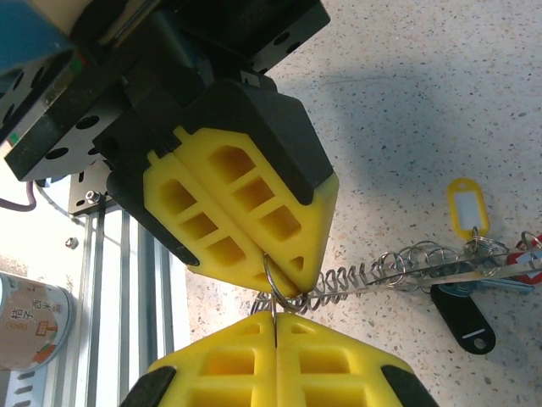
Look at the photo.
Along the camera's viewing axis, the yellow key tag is 24.0 cm out.
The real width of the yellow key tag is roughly 2.3 cm.
